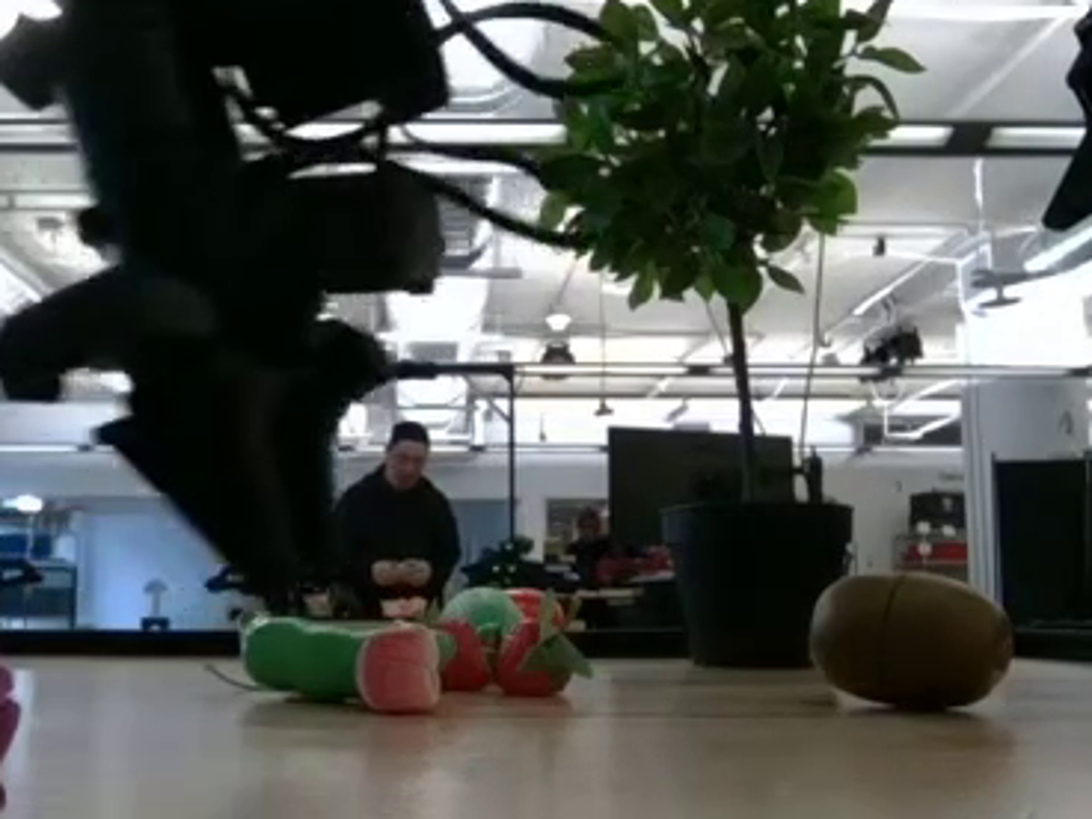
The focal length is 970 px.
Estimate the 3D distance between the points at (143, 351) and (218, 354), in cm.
2.1
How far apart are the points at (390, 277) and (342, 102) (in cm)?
6.6
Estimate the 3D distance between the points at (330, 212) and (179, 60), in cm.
7.9
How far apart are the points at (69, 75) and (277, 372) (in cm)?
12.8
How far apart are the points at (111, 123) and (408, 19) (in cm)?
10.2
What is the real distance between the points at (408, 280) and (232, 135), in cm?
7.7
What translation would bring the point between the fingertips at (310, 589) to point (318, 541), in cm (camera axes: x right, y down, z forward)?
0.1, -1.6, 1.5
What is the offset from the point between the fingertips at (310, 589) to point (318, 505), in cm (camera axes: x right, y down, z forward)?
0.1, -2.9, 1.6
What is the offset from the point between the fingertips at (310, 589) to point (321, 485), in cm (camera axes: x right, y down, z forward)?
0.2, -3.6, 1.7
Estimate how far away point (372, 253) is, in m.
0.29
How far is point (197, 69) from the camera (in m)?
0.32
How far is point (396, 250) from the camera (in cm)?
29.5
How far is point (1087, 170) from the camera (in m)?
0.39
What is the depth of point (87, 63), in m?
0.32
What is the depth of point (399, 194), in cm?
29.5
